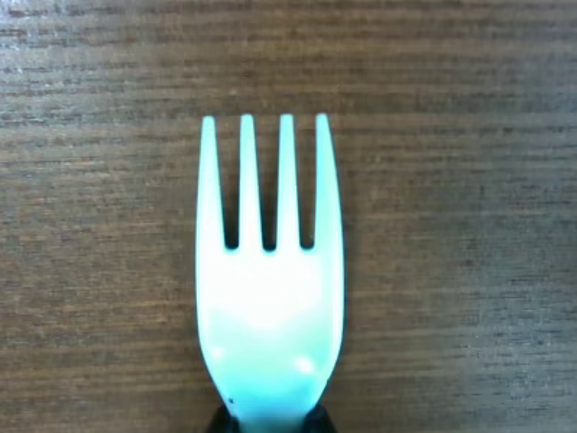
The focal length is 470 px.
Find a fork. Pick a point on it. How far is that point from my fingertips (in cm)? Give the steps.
Where the fingertips would meet: pixel (271, 428), depth ≈ 9.5 cm
Fork: pixel (269, 294), depth ≈ 7.9 cm
Forward = object depth − fingertip depth = 7.9 − 9.5 = -1.6 cm
Right of the fingertips ≈ 0.0 cm
Down from the fingertips ≈ -2.8 cm
Distance = √(forward² + right² + down²) = √((-1.6)² + 0.0² + (-2.8)²) = 3.2 cm
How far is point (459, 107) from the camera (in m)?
0.07
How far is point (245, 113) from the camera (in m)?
0.07
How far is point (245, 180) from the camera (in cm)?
7.5
